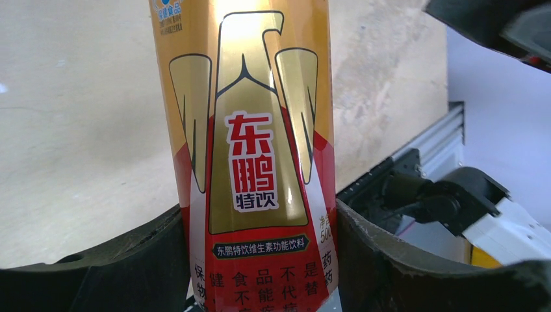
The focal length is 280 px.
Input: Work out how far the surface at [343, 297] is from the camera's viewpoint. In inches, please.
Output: about 4.4 in
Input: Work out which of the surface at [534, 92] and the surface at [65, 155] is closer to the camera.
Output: the surface at [65, 155]
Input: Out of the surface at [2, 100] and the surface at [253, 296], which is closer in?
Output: the surface at [253, 296]
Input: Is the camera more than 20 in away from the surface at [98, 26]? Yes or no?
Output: no
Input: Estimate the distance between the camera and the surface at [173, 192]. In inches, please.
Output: about 10.2 in
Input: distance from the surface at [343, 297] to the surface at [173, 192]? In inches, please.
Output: about 7.6 in
